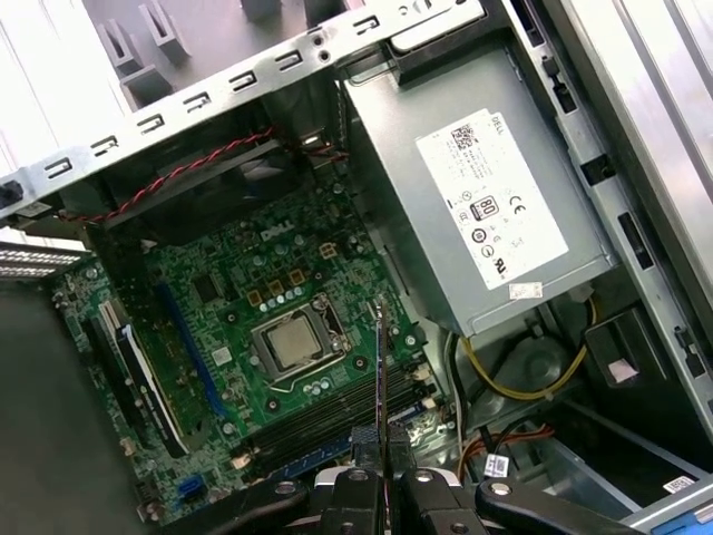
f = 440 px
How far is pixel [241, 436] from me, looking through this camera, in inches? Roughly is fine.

approximately 13 inches

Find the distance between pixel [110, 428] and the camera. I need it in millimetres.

approximately 338 millimetres

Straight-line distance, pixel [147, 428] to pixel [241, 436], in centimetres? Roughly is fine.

approximately 7 centimetres

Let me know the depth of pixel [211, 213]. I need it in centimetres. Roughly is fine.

approximately 26 centimetres

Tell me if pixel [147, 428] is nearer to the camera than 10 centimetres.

no

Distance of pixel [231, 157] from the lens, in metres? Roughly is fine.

approximately 0.20 metres

